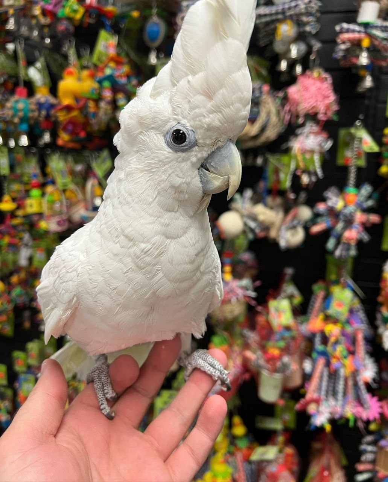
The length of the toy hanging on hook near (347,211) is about 12 in.
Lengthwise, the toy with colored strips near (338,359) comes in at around 12 in.
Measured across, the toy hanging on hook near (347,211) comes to 5 in.
